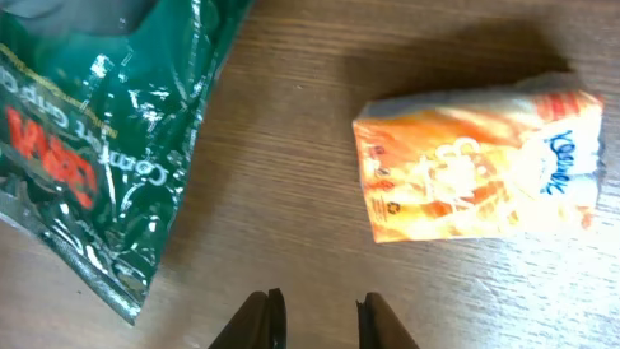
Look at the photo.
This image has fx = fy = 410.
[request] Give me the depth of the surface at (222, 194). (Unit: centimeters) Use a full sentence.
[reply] The picture puts the surface at (222, 194) at a depth of 20.1 cm.
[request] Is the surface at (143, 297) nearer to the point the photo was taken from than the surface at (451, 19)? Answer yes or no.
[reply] no
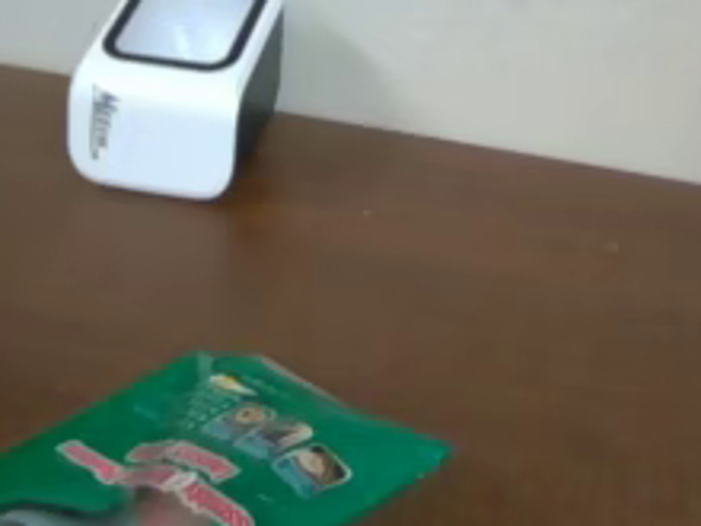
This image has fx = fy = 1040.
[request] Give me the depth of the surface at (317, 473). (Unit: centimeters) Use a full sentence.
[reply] The picture puts the surface at (317, 473) at a depth of 29.9 cm.
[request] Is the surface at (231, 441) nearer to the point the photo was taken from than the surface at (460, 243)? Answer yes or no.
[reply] yes
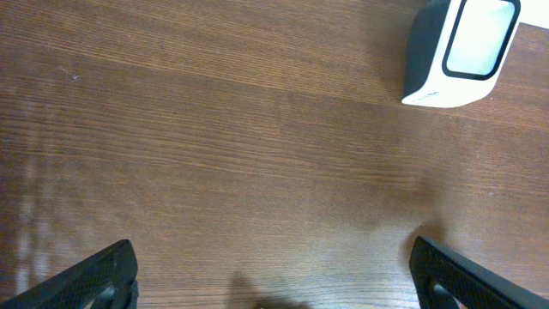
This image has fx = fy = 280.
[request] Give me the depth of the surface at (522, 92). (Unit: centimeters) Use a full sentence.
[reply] The picture puts the surface at (522, 92) at a depth of 40.4 cm.
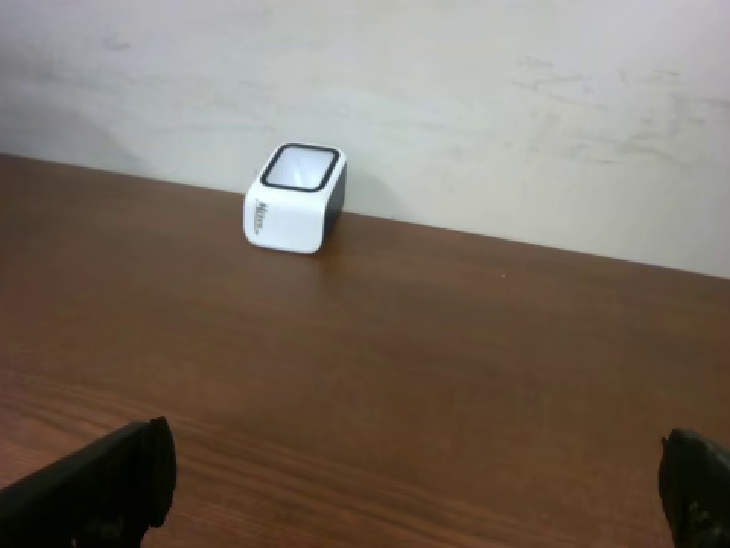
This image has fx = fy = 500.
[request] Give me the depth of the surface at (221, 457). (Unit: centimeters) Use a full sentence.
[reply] The picture puts the surface at (221, 457) at a depth of 31.0 cm.
